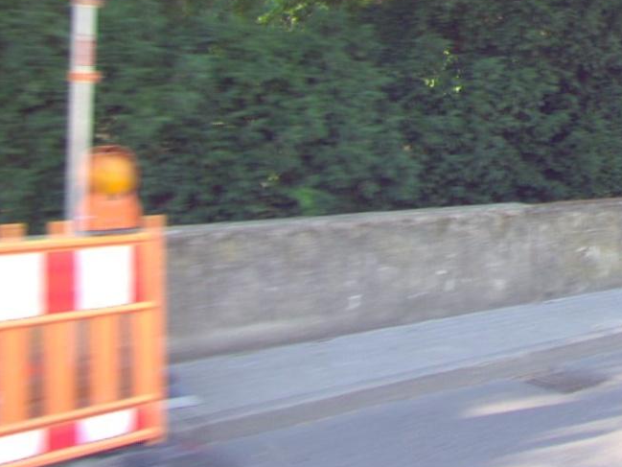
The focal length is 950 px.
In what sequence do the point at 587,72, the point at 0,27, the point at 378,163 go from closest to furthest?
the point at 0,27 < the point at 378,163 < the point at 587,72

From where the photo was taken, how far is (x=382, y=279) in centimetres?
675

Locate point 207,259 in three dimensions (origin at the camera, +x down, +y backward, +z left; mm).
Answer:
(141, -5944, 603)

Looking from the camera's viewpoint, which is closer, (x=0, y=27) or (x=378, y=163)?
(x=0, y=27)

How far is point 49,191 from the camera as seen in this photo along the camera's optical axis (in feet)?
22.1

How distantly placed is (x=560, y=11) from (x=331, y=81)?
111 inches

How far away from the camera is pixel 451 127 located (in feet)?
29.8

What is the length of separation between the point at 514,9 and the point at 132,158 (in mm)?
4504

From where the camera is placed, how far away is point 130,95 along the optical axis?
6646mm

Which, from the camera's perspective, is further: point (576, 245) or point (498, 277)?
point (576, 245)

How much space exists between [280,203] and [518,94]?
3.11m

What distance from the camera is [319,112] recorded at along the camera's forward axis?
745cm

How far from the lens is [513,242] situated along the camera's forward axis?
24.6 feet

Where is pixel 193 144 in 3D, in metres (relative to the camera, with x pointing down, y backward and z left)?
(-0.62, -7.00, 0.83)

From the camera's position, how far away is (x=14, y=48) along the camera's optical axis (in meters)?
6.64

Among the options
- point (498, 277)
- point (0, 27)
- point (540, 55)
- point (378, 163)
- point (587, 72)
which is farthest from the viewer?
point (587, 72)

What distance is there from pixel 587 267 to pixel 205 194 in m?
3.29

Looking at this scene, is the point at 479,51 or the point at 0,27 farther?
the point at 479,51

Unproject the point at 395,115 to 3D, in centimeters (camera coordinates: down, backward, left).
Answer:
(-94, -788, -71)

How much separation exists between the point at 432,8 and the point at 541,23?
1344 millimetres

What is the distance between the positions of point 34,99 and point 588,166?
243 inches

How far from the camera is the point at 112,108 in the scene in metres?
6.87

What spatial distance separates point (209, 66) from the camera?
7.06m
